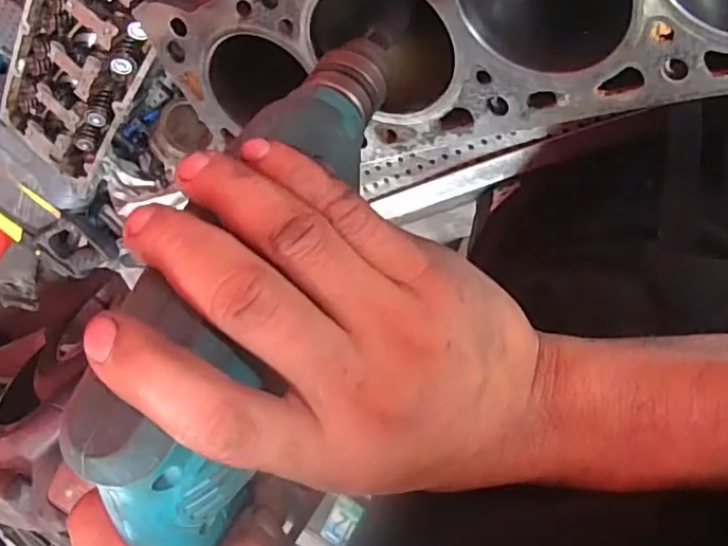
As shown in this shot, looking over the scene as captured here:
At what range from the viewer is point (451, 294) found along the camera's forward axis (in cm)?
19.2

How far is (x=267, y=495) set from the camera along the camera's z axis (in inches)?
9.85

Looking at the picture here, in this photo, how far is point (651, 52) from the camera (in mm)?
224

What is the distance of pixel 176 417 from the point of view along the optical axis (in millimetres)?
154

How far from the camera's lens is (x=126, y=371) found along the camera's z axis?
152 mm

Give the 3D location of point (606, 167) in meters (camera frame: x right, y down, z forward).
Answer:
(0.216, -0.095, 0.551)

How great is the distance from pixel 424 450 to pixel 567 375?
60 mm

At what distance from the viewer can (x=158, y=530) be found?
0.585ft

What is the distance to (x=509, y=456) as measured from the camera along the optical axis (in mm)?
211

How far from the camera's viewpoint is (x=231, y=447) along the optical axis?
0.517 ft

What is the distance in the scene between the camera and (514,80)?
0.265 metres

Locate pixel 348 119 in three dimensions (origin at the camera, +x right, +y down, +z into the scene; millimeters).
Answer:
(-6, -57, 239)

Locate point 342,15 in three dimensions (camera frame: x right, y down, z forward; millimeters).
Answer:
(-12, -124, 299)
